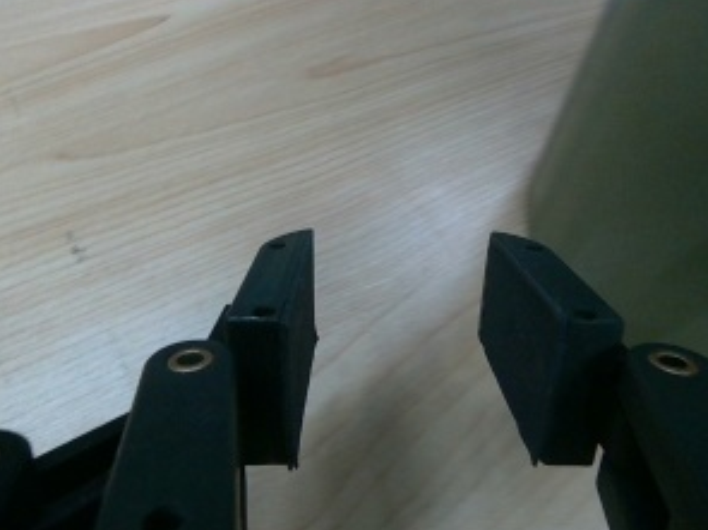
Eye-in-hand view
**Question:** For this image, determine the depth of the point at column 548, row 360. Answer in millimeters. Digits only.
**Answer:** 78

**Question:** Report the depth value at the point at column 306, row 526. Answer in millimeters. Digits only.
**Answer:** 122

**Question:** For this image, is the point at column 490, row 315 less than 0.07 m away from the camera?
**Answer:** no

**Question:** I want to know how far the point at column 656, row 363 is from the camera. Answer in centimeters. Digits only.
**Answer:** 7.0

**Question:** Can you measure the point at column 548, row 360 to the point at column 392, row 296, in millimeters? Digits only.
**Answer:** 76

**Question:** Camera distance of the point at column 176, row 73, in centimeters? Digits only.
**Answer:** 18.7

